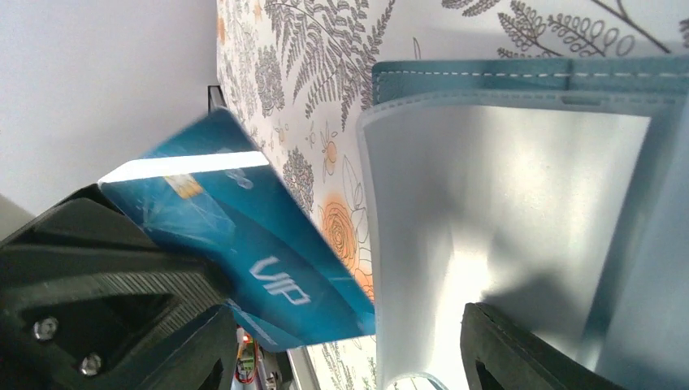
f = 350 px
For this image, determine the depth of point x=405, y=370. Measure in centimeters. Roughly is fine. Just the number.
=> 13
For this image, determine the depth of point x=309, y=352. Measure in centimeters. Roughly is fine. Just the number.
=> 25
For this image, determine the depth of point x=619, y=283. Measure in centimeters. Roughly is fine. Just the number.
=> 7
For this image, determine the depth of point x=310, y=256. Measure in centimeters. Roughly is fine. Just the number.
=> 10
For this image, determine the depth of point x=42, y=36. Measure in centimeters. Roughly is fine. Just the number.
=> 38
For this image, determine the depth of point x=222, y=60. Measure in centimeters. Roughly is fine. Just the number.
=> 40
